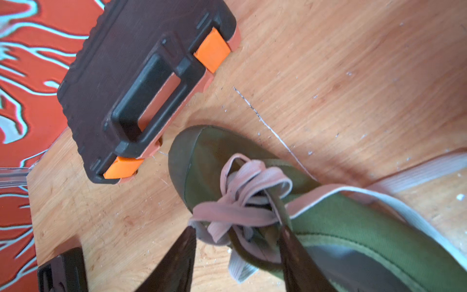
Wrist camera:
Along the camera's viewing axis, the green shoe is 93 millimeters out.
In the photo, the green shoe is found to the right of the gripper.
